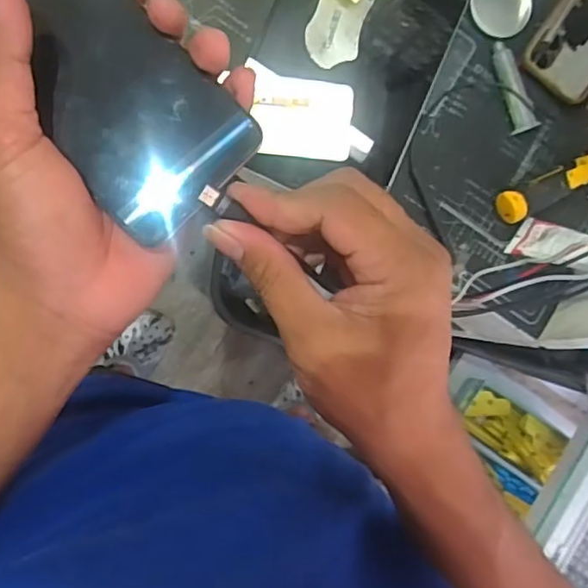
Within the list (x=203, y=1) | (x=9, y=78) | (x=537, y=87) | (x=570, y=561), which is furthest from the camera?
(x=570, y=561)

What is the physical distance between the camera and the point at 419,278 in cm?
24.2

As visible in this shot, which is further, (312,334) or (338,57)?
(338,57)

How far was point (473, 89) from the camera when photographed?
635mm

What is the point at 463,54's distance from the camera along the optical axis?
62.8cm

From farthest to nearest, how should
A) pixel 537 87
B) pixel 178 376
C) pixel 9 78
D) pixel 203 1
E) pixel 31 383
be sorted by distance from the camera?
pixel 178 376 > pixel 537 87 > pixel 203 1 > pixel 31 383 > pixel 9 78

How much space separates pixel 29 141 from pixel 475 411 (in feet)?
3.396

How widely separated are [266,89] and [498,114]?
24.4cm

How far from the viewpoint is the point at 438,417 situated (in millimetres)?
269

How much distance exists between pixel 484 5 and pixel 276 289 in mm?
510

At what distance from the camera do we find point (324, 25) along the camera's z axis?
58.1cm

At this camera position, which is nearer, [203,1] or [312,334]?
[312,334]

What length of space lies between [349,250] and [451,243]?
396 millimetres

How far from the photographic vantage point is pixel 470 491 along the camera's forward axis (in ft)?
0.916

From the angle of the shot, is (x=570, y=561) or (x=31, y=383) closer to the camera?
(x=31, y=383)

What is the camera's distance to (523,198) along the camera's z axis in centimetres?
61.3

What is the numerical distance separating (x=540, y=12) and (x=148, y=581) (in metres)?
0.656

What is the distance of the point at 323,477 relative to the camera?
32.4cm

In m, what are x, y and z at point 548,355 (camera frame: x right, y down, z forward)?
(0.345, 0.084, 0.868)

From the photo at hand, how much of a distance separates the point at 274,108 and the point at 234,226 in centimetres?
33.9

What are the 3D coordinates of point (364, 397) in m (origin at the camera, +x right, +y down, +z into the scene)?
(0.028, 0.043, 0.253)

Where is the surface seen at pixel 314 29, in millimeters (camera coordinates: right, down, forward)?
(18, -250, 580)

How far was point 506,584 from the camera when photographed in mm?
295
